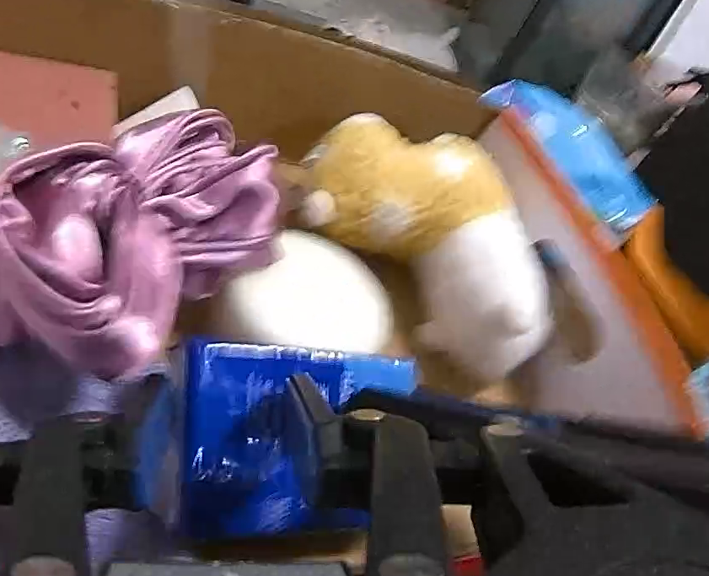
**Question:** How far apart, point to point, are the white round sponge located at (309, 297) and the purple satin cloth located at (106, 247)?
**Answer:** 3.4 inches

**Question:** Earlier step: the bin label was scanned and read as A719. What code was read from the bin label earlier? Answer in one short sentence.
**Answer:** The bin label was read as A719.

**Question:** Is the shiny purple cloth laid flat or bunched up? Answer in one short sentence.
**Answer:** The purple cloth is bunched up.

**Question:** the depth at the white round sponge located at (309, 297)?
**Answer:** 8.5 inches

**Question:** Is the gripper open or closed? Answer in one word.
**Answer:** Open

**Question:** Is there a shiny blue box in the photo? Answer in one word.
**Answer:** Yes

